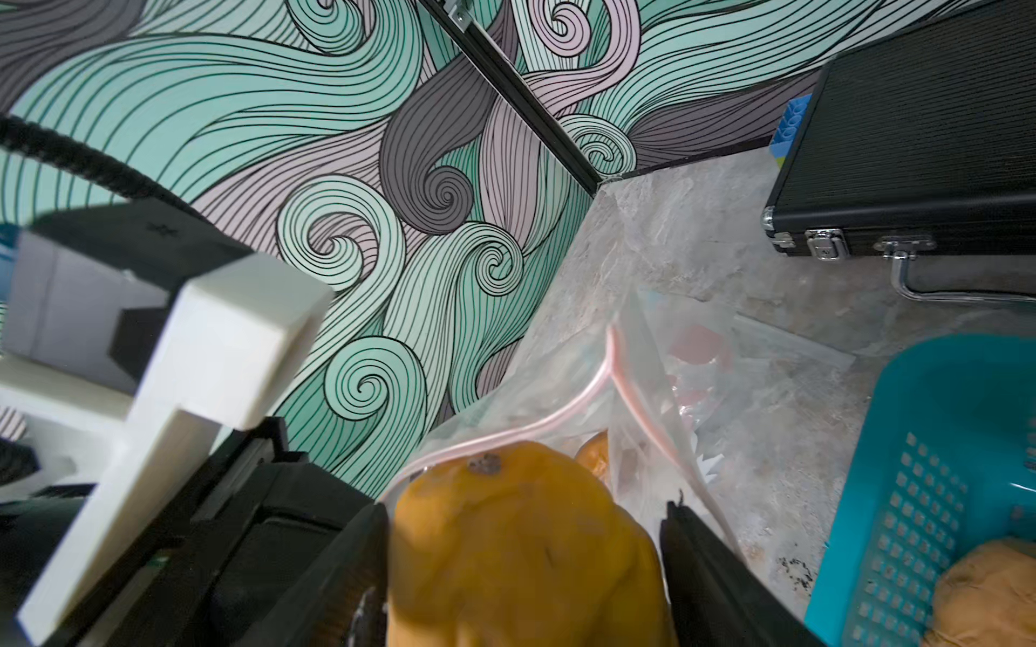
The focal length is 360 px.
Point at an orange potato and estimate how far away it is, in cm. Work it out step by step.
Pixel: (520, 549)
Endpoints: (388, 544), (653, 544)
Size in pixels = 653 - 388 = 265 px
Real size ≈ 5.8 cm
Depth = focal length × real size / size in pixels = 360 × 5.8 / 265 = 7.9 cm
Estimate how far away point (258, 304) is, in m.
0.075
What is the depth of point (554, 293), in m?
0.672
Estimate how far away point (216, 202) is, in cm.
46.8
